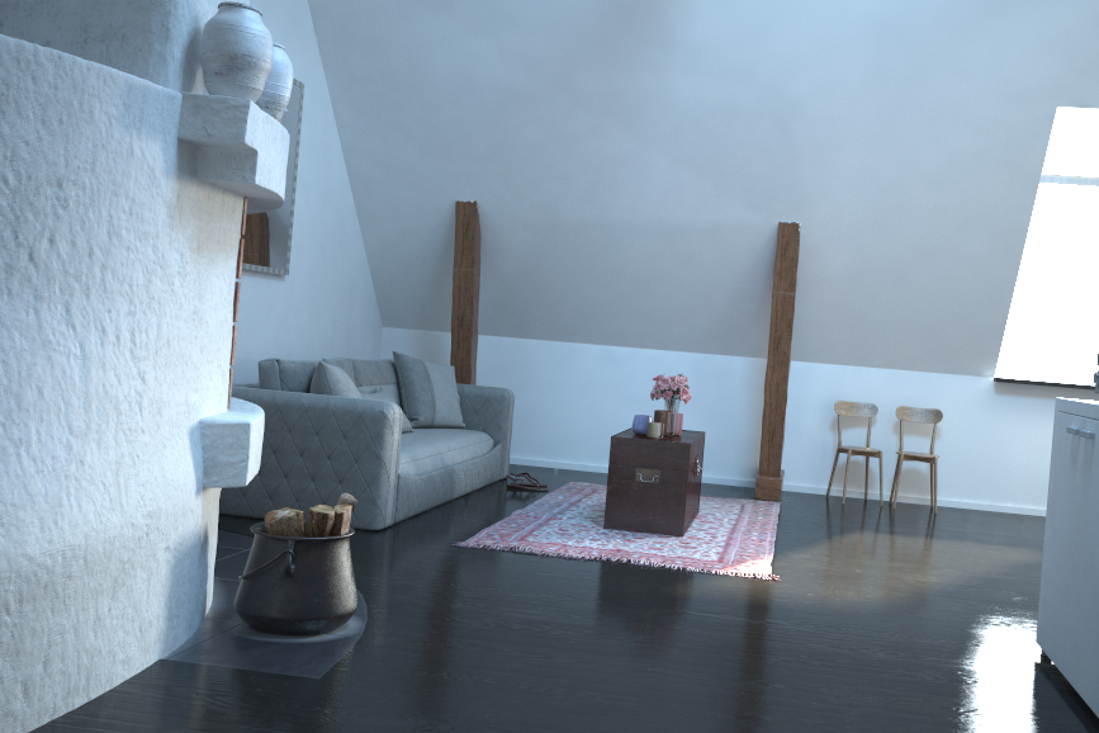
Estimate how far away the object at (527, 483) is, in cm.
717.8
